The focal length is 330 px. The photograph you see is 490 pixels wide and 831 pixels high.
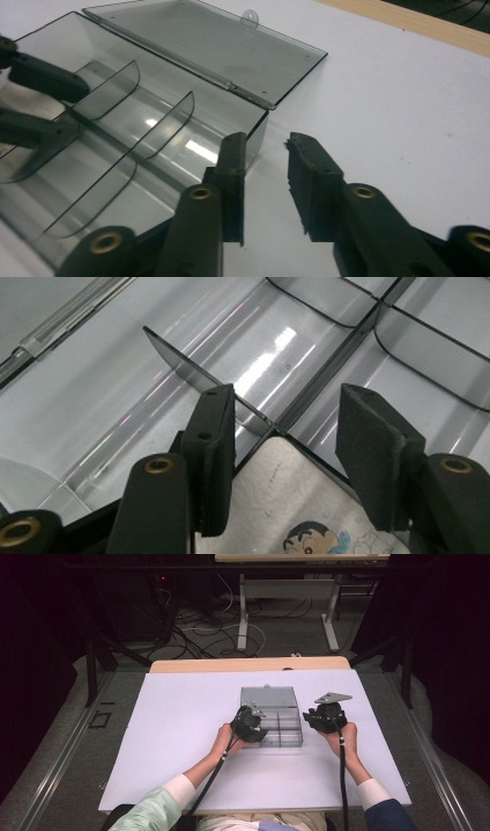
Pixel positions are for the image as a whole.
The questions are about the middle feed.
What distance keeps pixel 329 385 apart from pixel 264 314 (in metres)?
0.043

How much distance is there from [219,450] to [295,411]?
0.199ft

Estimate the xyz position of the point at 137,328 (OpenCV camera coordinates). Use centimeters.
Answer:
(-4.7, -3.9, 15.0)

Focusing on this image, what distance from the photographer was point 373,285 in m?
0.145

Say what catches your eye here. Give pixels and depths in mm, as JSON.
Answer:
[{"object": "curved dividers", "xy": [323, 279], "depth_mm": 124}]

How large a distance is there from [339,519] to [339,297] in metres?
0.082

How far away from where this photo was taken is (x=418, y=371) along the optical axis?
0.418 ft

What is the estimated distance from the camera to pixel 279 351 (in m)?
0.138

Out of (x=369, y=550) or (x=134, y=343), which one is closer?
(x=369, y=550)

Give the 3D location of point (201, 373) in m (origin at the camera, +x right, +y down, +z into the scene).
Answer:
(-0.015, -0.015, 0.119)

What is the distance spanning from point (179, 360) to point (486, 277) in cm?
13.9

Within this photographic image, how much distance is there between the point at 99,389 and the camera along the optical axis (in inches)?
5.54

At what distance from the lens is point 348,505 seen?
0.096 meters

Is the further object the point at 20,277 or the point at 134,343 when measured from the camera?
the point at 20,277

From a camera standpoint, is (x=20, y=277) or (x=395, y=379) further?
(x=20, y=277)

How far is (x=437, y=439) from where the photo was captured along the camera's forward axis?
0.385 ft

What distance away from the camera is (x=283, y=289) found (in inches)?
5.86

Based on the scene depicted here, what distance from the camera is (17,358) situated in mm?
151
